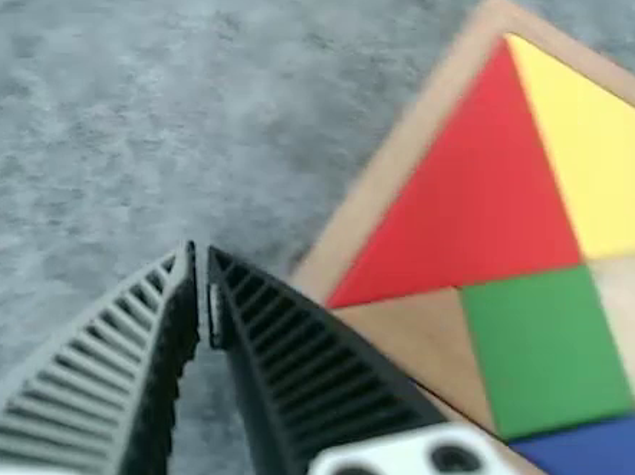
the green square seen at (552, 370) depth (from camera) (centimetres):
15.3
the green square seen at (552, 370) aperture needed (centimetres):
3.3
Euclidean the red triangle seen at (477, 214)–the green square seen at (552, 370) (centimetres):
4.0
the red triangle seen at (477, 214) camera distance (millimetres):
165
